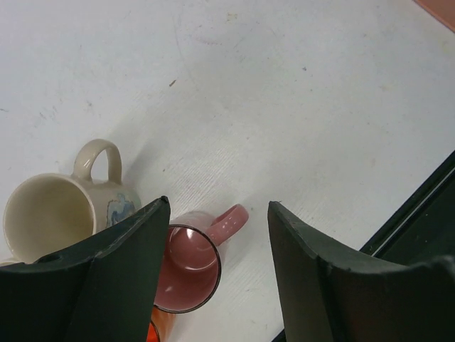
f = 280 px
1. Suppose the cream mug at (x=50, y=214) and the pink mug at (x=188, y=263) switched positions. On which side of the pink mug at (x=188, y=263) would the cream mug at (x=50, y=214) then be, left or right?
Right
2. To keep clear of the cream mug at (x=50, y=214), which way should the gripper head, left or right, from the camera's view?
Right
3. For the pink mug at (x=188, y=263) to stay on its side of the gripper but get farther away, must it move left or right in the camera's view?
Left
